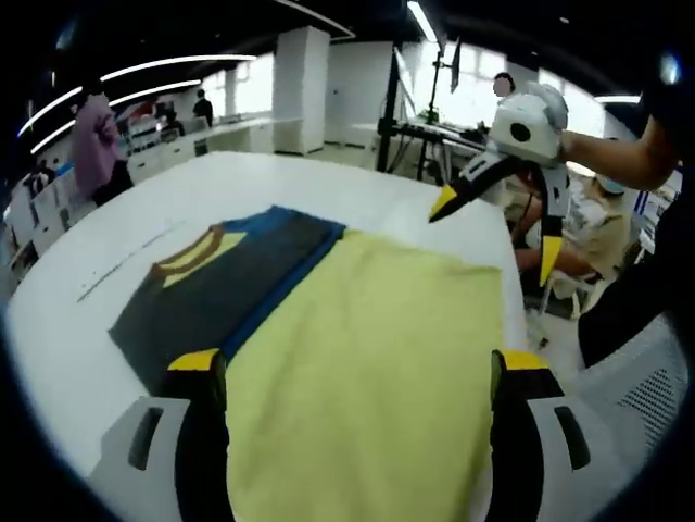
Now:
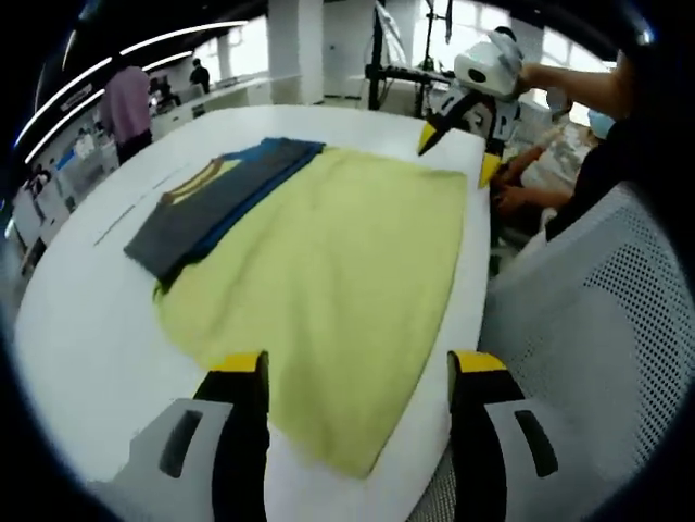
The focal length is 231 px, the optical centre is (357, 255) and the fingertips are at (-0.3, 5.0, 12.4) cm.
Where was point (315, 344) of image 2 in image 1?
[365, 497]
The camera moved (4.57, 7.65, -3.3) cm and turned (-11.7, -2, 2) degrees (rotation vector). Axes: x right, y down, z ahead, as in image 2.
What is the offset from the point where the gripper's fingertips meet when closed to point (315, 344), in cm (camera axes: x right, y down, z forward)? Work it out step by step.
Same point in image 1: (365, 497)
Lens distortion: too large to triangulate
Estimated depth ≈ 15.1 cm
Right of the camera ≈ -2.9 cm
Down from the camera ≈ 6.2 cm
Offset = (right, down, depth) - fingertips = (-2.9, 6.2, 15.1) - (-0.3, 5.0, 12.4) = (-2.6, 1.2, 2.7) cm
Between the fingers? no
